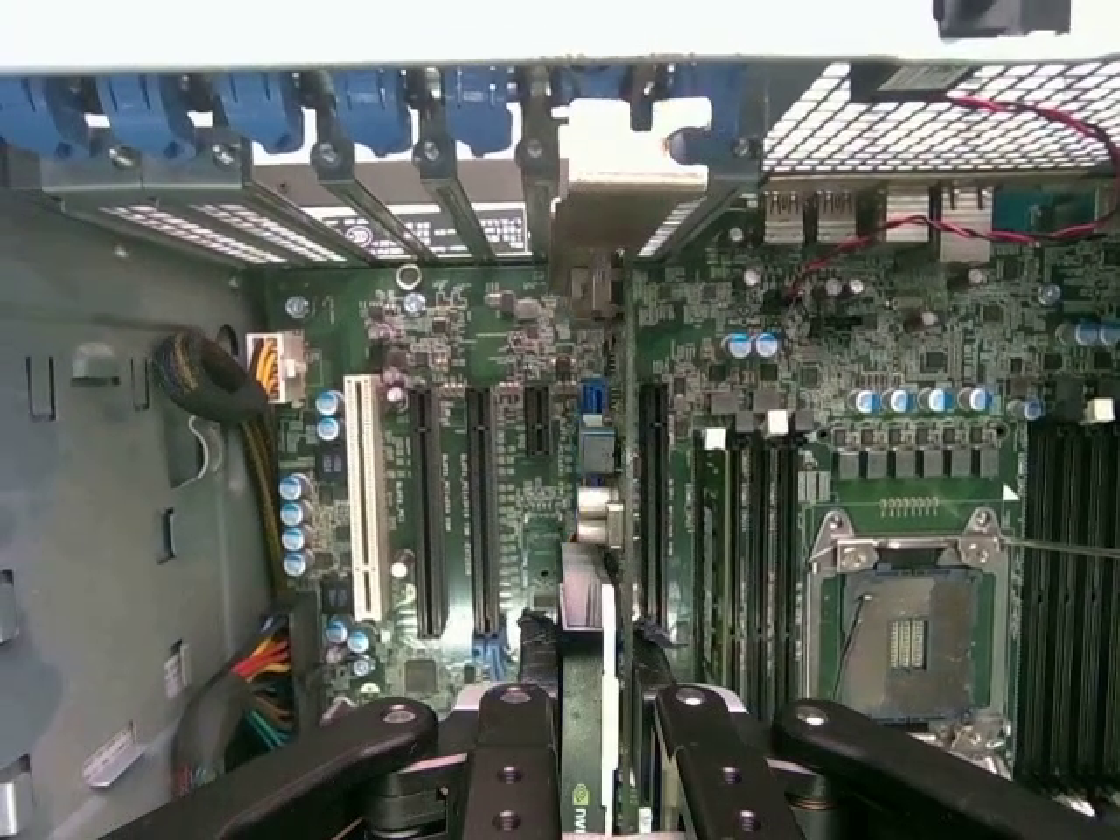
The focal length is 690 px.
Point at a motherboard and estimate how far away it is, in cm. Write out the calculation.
Pixel: (811, 445)
Edges: (286, 476), (1059, 505)
Apparent span = sqrt((1059 - 286)^2 + (505 - 476)^2) = 774 px
True span: about 28.3 cm
Distance from the camera = focal length * true span / apparent span = 690 * 28.3 / 774 = 25.2 cm
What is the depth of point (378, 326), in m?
0.24
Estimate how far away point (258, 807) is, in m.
0.08
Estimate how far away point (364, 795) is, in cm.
9.1
